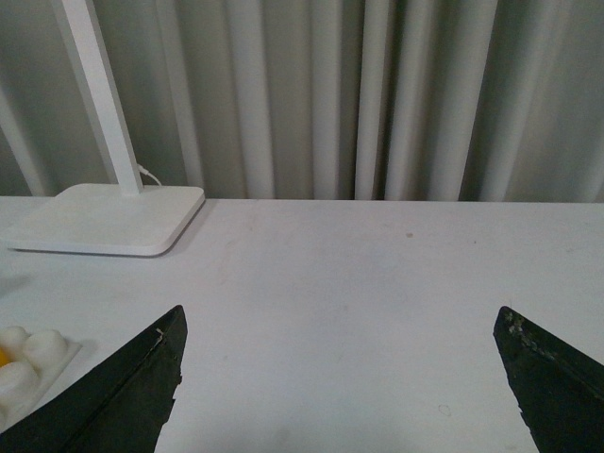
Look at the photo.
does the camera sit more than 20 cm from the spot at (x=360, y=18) Yep.
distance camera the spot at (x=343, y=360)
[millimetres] About 303 mm.
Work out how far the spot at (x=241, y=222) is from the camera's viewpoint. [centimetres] About 51.6 cm.
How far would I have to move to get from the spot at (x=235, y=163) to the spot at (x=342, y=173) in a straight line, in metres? About 0.170 m.
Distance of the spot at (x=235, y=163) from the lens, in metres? About 0.600 m.
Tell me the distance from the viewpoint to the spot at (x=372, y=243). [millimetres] About 460 mm.
